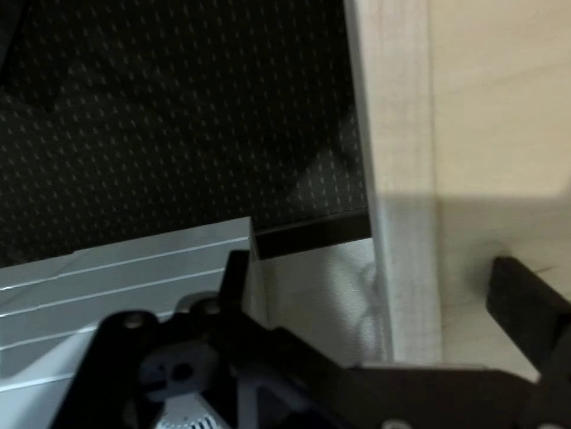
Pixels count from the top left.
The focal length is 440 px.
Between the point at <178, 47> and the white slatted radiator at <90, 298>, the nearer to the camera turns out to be the white slatted radiator at <90, 298>.
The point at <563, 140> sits 143 mm from the camera.
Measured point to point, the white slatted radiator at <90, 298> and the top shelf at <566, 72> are 645 mm apart.
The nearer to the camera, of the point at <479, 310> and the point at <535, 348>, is the point at <535, 348>.
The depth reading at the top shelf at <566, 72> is 134 mm.
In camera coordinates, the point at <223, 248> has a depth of 693 mm.
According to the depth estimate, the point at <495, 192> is 148 mm from the camera.
